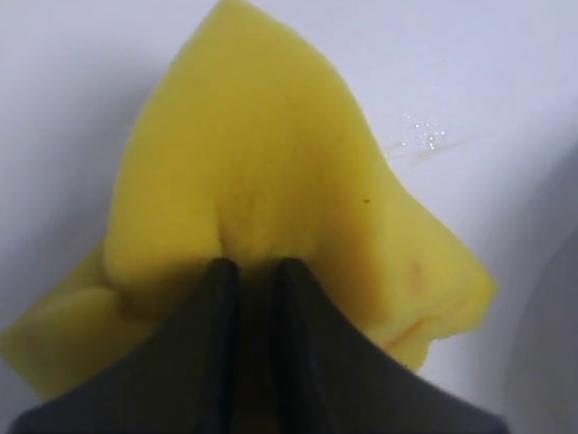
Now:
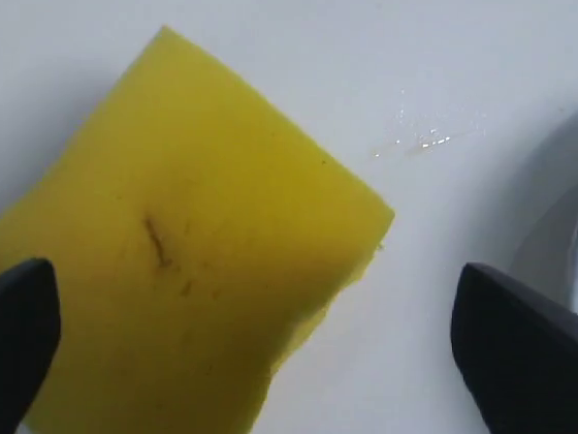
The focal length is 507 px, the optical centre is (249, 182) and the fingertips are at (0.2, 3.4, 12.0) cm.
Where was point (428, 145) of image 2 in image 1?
[439, 148]
